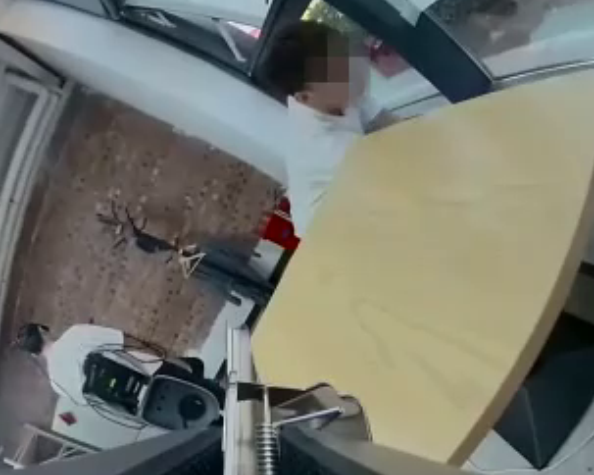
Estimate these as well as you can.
the point at [51, 303] range from camera (feet): 7.7
estimated depth of the table at pixel [447, 287] (feet): 1.1
farther from camera (the point at [32, 209] vs the point at [473, 216]): point at [32, 209]
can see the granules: No
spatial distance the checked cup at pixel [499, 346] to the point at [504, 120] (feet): Not found
